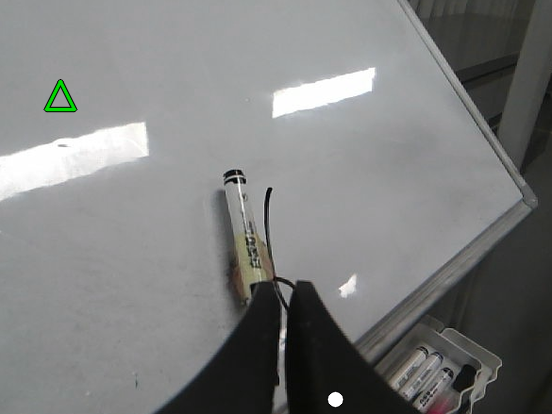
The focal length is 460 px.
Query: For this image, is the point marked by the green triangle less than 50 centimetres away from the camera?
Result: yep
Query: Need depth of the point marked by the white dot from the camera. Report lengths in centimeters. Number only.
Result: 6.8
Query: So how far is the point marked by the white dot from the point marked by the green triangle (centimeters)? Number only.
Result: 27.7
